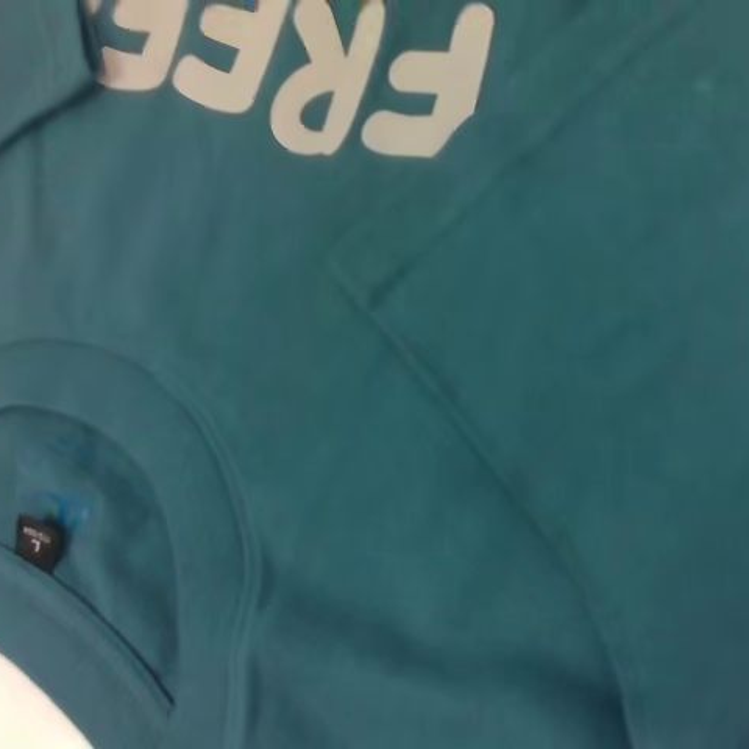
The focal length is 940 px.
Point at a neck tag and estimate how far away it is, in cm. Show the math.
Position in the image: (42, 543)
Opposite edges: (37, 567), (42, 520)
Size in the image = sqrt((42 - 37)^2 + (567 - 520)^2) = 47 px
Physical size: about 1.5 cm
Distance = focal length * physical size / size in the image = 940 * 1.5 / 47 = 30.0 cm
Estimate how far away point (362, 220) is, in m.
0.285
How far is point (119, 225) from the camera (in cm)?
31.9
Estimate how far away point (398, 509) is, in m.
0.261
